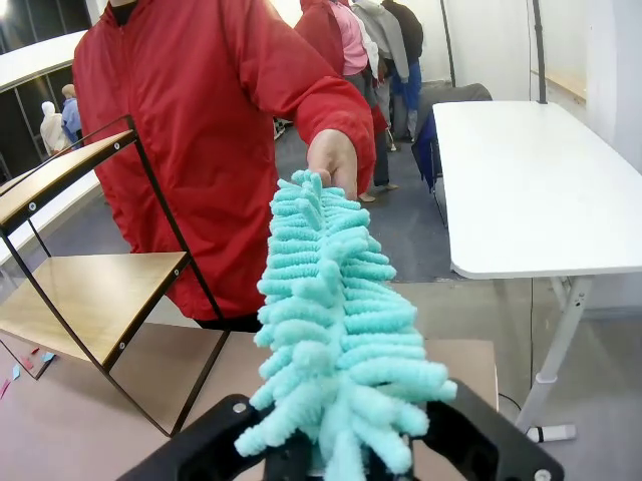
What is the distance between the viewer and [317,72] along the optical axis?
1.728 ft

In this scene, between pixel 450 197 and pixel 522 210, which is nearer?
pixel 522 210

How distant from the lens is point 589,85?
1064 millimetres

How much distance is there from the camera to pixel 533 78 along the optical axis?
218.4cm

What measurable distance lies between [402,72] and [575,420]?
291.0 cm

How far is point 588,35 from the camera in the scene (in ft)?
3.085

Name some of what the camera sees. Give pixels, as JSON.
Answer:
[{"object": "duster", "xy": [331, 331]}]

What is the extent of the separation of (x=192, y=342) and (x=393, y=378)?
0.536 m

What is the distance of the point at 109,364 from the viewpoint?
32.5 cm

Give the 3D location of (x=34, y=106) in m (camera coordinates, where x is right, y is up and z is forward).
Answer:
(-4.874, 2.443, 4.377)

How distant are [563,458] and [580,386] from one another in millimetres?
322

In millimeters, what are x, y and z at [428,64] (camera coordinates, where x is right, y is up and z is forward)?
(1416, 2442, 4171)

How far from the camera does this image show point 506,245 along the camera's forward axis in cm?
59.4

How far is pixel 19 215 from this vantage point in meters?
0.230

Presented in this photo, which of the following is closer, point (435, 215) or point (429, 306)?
point (429, 306)

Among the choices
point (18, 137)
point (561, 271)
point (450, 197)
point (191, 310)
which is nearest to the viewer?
point (561, 271)

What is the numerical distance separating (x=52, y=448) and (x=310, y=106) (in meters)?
0.677

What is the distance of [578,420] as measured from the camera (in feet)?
3.193
